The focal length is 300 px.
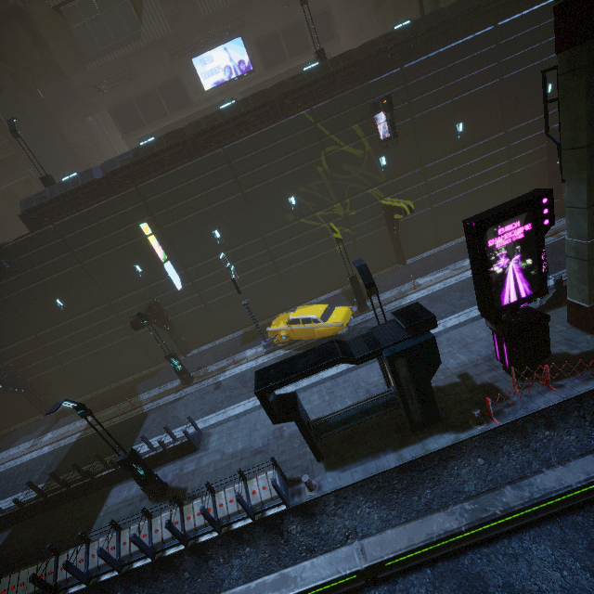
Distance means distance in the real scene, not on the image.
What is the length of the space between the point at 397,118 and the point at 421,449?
62.4 feet

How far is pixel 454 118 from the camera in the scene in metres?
19.6

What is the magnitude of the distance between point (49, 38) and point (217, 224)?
29624mm

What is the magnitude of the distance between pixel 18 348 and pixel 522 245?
30383mm

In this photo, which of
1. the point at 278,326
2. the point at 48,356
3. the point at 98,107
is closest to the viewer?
the point at 278,326

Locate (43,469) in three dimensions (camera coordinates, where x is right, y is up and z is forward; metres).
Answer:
(-14.46, -9.81, 16.92)

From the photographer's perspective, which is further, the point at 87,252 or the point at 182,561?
the point at 87,252

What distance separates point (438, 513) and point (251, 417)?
8.35 m

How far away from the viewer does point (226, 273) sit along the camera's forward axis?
2141 centimetres

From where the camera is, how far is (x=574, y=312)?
36.0 feet

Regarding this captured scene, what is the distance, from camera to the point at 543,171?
21500mm

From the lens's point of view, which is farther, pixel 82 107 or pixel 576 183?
pixel 82 107

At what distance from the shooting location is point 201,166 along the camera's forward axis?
18.8 metres

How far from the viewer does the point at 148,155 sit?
18.7 m

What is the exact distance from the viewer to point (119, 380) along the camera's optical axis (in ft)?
78.3

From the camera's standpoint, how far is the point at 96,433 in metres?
18.0

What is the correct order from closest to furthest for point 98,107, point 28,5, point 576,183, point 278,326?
point 576,183
point 278,326
point 28,5
point 98,107

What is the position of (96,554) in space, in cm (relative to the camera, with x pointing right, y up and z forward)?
(-687, -881, 1016)

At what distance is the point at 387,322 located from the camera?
10.3 metres

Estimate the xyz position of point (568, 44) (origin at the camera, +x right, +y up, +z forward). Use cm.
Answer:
(710, 661, 777)

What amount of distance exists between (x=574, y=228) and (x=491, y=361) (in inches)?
208

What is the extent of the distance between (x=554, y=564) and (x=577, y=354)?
6.58 metres

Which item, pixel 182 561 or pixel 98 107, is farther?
pixel 98 107
